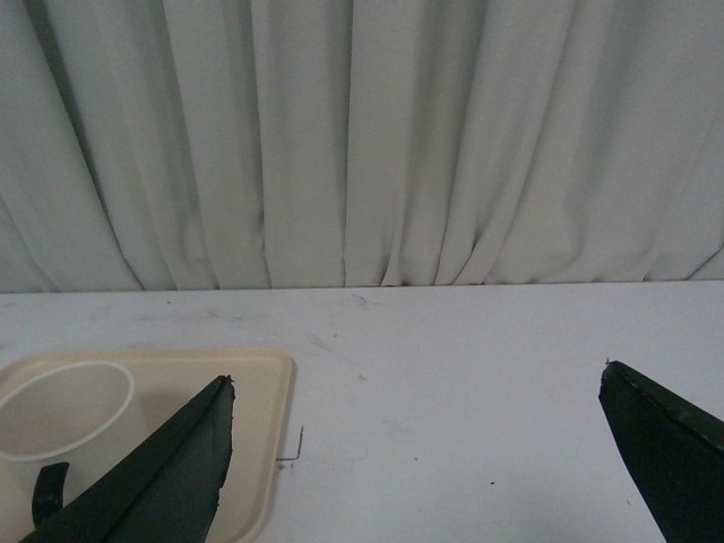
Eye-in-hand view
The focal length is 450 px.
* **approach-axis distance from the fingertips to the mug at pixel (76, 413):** 8 inches.
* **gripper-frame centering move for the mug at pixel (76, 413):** 10 inches to the left and 9 inches down.
